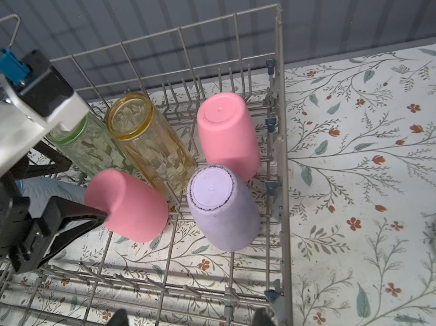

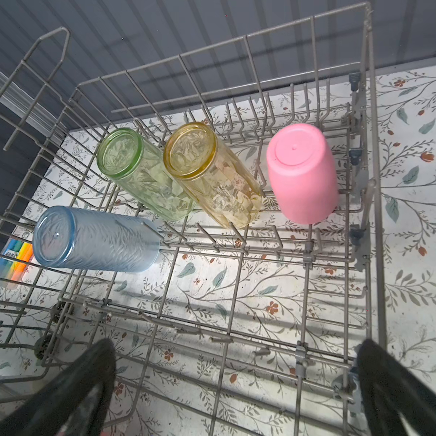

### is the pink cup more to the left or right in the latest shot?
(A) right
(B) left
A

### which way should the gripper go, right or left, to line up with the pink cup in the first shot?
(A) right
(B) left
B

